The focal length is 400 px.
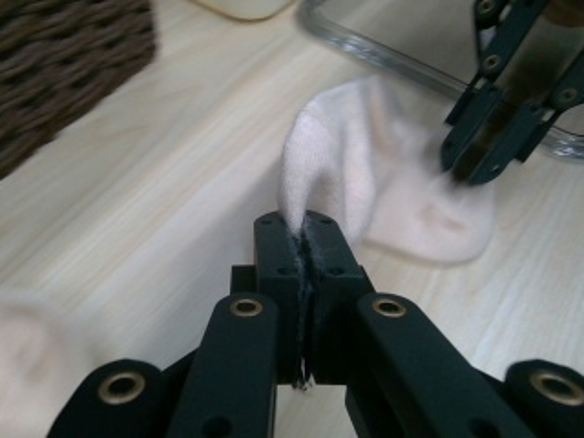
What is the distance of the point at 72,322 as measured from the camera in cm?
13.8

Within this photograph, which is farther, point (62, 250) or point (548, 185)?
point (548, 185)

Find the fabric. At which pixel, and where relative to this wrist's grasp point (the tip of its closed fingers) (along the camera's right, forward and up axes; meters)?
(380, 183), offset (0.042, 0.076, 0.024)

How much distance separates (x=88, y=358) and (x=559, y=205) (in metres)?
0.215

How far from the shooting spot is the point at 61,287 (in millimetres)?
145

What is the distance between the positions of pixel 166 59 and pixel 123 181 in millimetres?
91

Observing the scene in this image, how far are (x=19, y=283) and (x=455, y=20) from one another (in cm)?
29.9

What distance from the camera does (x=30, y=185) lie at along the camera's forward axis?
0.167 metres

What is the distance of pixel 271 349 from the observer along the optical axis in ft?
0.199

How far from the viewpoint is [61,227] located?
6.24 inches

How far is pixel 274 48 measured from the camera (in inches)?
9.54

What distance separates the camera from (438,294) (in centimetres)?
16.4

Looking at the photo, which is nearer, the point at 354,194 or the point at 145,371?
the point at 145,371

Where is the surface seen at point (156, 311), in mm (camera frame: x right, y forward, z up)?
(-51, 145, -35)

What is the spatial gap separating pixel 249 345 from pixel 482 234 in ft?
0.501

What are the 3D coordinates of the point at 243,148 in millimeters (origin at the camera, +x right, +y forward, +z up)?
(-24, 195, 35)

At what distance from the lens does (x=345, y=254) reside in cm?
8.9

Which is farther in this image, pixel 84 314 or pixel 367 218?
pixel 367 218
